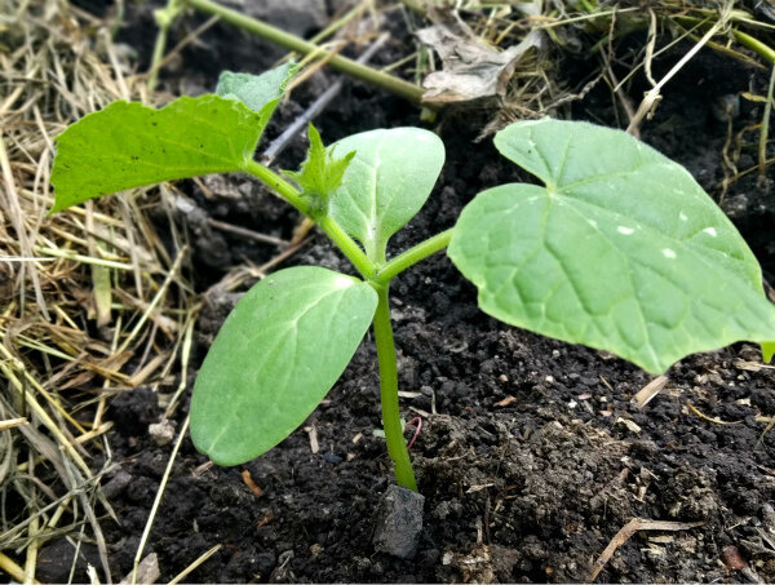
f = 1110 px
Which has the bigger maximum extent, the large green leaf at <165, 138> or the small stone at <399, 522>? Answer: The large green leaf.
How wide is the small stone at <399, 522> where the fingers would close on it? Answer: Approximately 0.011 m.
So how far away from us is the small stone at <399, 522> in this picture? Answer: Approximately 0.268 m.
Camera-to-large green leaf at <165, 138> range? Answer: Approximately 0.239 m.
